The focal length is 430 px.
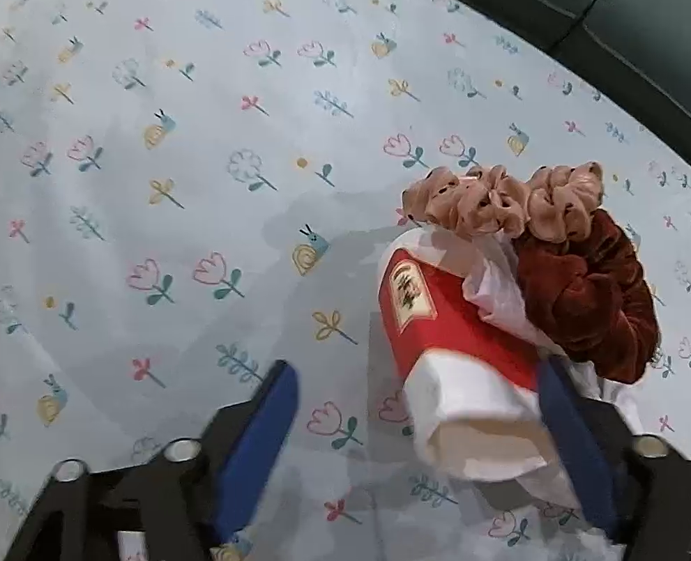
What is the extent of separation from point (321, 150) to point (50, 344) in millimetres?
160

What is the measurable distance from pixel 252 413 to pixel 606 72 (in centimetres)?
69.9

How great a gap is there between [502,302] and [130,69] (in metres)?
0.22

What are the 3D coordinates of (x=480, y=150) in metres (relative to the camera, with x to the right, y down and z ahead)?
(0.073, -0.072, 0.220)

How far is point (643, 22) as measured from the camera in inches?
17.15

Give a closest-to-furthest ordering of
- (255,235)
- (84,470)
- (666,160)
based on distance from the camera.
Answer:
(84,470) < (255,235) < (666,160)

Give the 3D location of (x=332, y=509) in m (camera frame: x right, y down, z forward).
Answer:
(-0.009, 0.096, 0.163)

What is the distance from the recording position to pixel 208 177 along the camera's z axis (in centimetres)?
19.1

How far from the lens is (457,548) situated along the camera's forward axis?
0.538 ft

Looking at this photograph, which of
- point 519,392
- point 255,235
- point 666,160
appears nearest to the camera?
point 519,392

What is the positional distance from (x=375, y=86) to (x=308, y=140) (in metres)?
0.05

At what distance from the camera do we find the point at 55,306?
162 mm

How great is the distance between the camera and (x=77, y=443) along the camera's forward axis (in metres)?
0.15

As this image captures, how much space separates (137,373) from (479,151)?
0.20 meters

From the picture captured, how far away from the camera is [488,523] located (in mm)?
169

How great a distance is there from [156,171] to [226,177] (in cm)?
3.5

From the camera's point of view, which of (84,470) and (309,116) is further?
(309,116)

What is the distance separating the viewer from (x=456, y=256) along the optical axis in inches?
5.63

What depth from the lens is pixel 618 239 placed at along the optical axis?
0.444 feet

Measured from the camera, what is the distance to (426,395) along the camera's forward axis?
0.352 ft

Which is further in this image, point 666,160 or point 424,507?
point 666,160

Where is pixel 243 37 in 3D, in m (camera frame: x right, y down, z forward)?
(-0.064, -0.137, 0.214)

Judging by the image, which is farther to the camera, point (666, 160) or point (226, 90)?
point (666, 160)
